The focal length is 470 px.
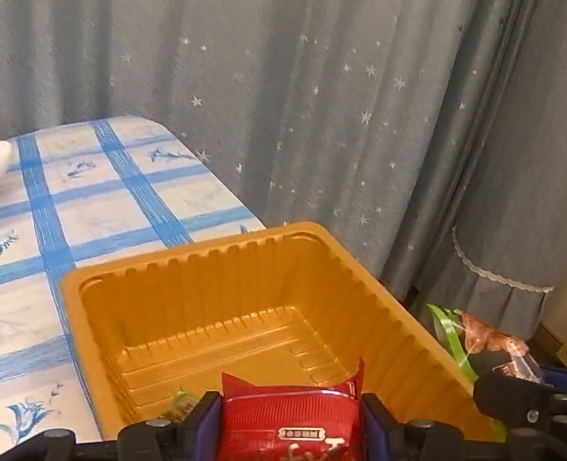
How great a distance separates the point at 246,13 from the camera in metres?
0.748

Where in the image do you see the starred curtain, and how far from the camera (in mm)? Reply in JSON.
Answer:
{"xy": [274, 50], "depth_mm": 851}

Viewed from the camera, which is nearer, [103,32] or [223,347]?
[223,347]

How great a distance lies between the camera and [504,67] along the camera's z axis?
3.635 ft

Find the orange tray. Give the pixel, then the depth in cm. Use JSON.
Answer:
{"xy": [205, 269], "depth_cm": 34.6}

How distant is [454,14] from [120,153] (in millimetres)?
778

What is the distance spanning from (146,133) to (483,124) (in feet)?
3.177

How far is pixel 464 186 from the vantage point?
4.363 ft

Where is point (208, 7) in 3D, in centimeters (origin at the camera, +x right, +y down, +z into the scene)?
(-12.7, -38.0, 72.3)

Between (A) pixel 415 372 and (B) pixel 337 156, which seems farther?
(B) pixel 337 156

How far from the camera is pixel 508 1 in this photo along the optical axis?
101.2cm

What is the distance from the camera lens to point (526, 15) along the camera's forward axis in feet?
3.197

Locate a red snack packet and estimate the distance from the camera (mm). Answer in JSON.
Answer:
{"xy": [290, 440], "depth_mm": 120}

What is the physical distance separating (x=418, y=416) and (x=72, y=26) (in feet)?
2.267

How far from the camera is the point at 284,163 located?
1103 mm

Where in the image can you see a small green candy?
(178,404)

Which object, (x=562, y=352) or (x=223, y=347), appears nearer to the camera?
(x=223, y=347)

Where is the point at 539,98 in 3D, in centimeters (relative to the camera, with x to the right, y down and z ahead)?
(59.5, -32.9, 95.5)

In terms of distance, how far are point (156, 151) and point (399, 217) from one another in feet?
2.546

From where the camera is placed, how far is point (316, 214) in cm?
121.0

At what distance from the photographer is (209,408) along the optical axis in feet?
0.389
